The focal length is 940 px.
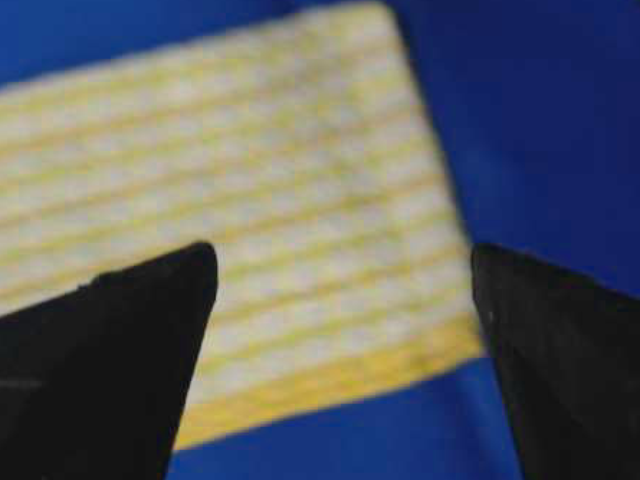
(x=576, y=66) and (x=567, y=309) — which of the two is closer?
(x=567, y=309)

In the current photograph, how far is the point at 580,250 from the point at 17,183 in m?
0.19

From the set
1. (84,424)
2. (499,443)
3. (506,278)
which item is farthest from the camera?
(499,443)

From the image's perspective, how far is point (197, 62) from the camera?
0.34 meters

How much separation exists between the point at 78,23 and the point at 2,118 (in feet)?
0.15

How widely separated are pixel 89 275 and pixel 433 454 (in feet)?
0.41

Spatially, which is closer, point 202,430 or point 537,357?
point 537,357

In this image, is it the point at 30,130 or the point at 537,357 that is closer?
the point at 537,357

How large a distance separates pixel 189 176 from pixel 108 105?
4.1 centimetres

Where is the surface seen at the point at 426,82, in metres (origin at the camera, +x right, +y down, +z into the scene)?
(0.039, -0.058, 0.341)

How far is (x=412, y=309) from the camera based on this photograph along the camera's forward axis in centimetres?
30.6

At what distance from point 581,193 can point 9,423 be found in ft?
0.90

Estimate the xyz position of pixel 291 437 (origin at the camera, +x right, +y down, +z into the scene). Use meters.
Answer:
(-0.009, 0.061, 0.291)

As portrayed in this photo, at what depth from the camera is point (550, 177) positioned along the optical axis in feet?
1.07

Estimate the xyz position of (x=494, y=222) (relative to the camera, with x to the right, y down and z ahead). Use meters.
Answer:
(0.060, -0.006, 0.320)

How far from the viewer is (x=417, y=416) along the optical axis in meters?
0.29

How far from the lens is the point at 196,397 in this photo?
11.74 inches

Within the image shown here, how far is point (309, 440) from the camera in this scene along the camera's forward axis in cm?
28.9

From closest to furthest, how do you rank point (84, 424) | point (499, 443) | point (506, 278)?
point (84, 424) < point (506, 278) < point (499, 443)

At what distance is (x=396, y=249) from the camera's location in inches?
12.40

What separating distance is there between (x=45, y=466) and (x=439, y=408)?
0.706 ft

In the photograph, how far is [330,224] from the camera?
31.9 centimetres

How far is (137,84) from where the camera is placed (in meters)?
0.34
